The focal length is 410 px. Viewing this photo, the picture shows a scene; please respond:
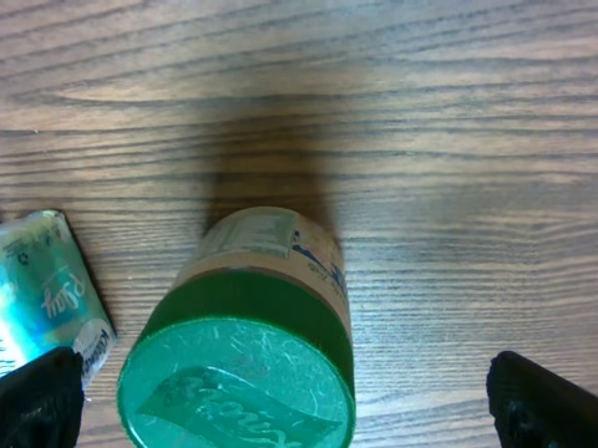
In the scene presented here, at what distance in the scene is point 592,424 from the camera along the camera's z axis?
2.53 inches

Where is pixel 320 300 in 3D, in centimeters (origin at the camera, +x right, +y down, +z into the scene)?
(0.6, 2.2, 11.5)

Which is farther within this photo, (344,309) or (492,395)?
(344,309)

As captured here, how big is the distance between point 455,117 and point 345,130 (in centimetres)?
4.3

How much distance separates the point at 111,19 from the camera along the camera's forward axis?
0.151 meters

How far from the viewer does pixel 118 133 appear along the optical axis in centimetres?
16.7

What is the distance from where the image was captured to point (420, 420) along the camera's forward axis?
216 millimetres

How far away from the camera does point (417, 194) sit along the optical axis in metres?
0.170

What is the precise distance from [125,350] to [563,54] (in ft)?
0.774

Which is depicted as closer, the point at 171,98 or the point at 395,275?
the point at 171,98

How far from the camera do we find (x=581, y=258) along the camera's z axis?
17.8 cm

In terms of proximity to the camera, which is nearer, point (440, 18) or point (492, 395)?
point (492, 395)

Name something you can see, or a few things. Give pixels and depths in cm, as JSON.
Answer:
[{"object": "upright green-lidded jar", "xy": [243, 372], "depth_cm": 10.0}]

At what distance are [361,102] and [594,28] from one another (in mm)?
86

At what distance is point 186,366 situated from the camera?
100 mm

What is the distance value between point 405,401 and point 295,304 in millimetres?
140

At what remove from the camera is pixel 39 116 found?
0.166 metres

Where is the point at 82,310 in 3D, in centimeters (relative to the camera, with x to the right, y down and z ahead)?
(-9.6, 3.9, 17.9)
